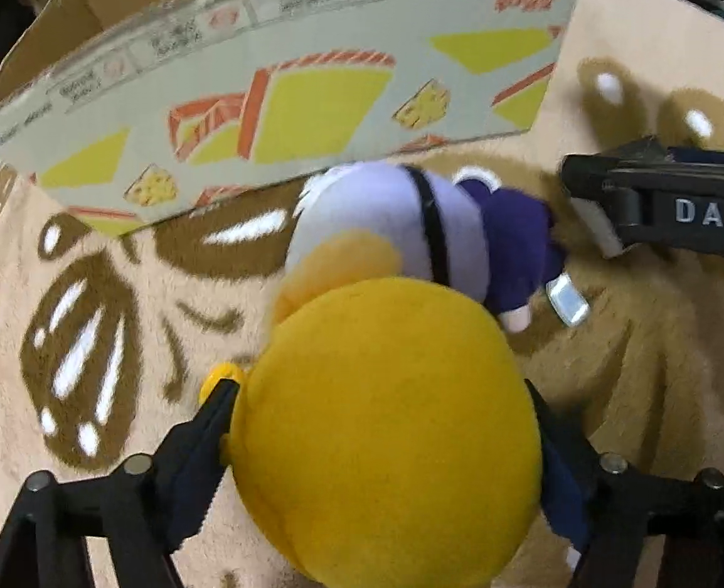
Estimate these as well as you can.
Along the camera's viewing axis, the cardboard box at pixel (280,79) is 12 cm out.
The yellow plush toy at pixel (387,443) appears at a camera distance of 7 cm.
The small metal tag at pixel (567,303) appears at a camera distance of 15 cm.
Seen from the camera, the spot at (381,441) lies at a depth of 7 cm.
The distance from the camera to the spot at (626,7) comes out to 21 cm.
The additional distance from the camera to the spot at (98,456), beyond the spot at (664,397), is 2 cm.
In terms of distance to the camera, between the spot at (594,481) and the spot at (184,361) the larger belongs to the spot at (184,361).
